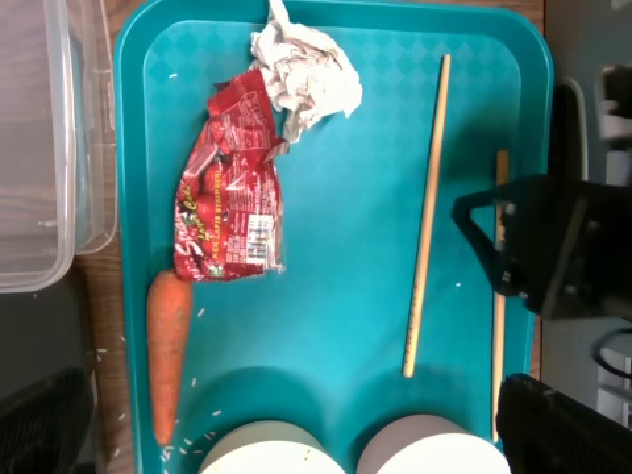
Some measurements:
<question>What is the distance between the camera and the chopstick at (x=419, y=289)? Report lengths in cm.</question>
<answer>32.8</answer>
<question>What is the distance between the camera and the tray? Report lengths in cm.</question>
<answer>32.1</answer>
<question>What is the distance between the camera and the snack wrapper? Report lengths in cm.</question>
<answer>28.0</answer>
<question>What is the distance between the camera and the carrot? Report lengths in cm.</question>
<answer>27.7</answer>
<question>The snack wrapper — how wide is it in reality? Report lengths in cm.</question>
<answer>6.0</answer>
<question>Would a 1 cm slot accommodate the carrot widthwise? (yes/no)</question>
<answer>no</answer>
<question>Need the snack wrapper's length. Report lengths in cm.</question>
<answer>12.7</answer>
